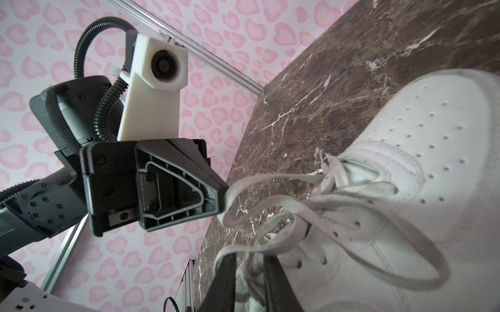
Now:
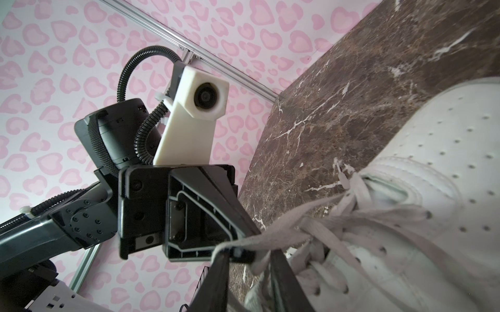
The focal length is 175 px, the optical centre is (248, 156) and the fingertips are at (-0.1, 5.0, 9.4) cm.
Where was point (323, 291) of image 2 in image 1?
[304, 263]
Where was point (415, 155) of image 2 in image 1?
[386, 138]
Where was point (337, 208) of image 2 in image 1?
[317, 189]
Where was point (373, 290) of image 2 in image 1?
[347, 260]
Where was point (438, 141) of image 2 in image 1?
[406, 125]
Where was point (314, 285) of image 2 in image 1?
[296, 259]
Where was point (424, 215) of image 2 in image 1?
[392, 191]
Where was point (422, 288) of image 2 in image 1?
[389, 254]
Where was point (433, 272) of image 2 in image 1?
[399, 240]
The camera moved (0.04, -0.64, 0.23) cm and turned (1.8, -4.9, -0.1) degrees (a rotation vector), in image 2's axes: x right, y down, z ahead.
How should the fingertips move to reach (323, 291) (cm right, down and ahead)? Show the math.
Match in image 1: (304, 263)
Lens distortion: small, but non-square pixels can throw off triangulation
Estimated depth ≈ 9.3 cm
Right of the camera ≈ 4.0 cm
Down from the camera ≈ 6.7 cm
From the fingertips = (right, down, depth) - fingertips = (4.0, 6.7, 9.3) - (-0.1, 5.0, 9.4) = (4.1, 1.7, -0.1) cm
Would the fingertips close on that exact spot? maybe
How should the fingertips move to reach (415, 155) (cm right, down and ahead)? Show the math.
Match in image 1: (386, 138)
Lens distortion: small, but non-square pixels can throw off triangulation
Estimated depth ≈ 10.1 cm
Right of the camera = (x - centre x) * depth / focal length = (415 - 248) * 10.1 / 175 = 9.6 cm
Down from the camera = (y - centre y) * depth / focal length = (155 - 156) * 10.1 / 175 = -0.1 cm
From the fingertips = (right, down, depth) - fingertips = (9.6, -0.1, 10.1) - (-0.1, 5.0, 9.4) = (9.7, -5.1, 0.7) cm
Would the fingertips close on that exact spot? no
